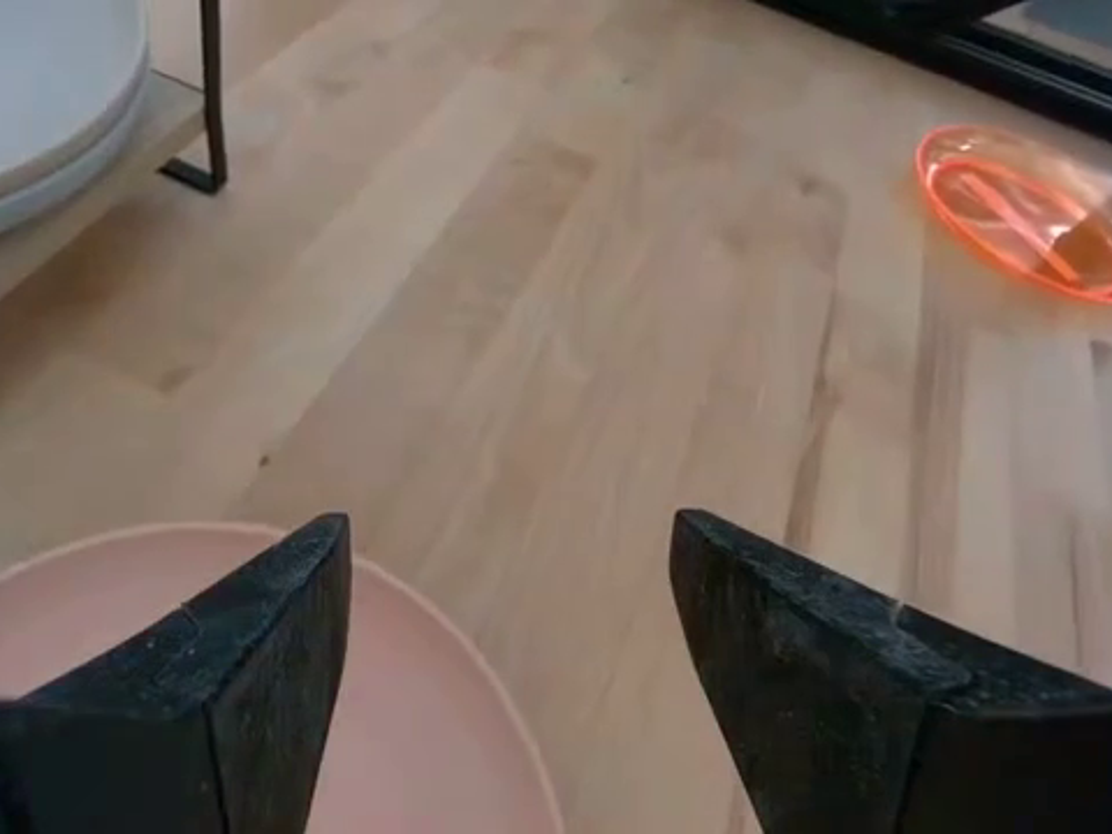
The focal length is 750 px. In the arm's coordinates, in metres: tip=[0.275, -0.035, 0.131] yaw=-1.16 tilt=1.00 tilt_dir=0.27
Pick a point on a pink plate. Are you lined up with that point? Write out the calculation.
Pink plate: pixel (432, 767)
Where the gripper would land if it went straight down: (380, 765)
Gap right in the picture ≈ 0.015 m
Gap up in the picture ≈ 0.000 m
Picture right, in the arm's axes = (cos(yaw), sin(yaw)) = (cos(-1.16), sin(-1.16)) = (0.399, -0.917)
Picture up, in the arm's axes = (-sin(yaw), cos(yaw)) = (0.917, 0.399)
Move = gap right × picture right + gap up × picture up = 0.015 × (0.399, -0.917) + 0.000 × (0.917, 0.399) = (0.006, -0.014) m
New position = tip + move = (0.275, -0.035) + (0.006, -0.014) = (0.281, -0.049) m
Distance to move = √(0.006² + (-0.014)²) = 0.015 m
Lined up (within 0.02 m)? 0.015 < 0.02, so yes
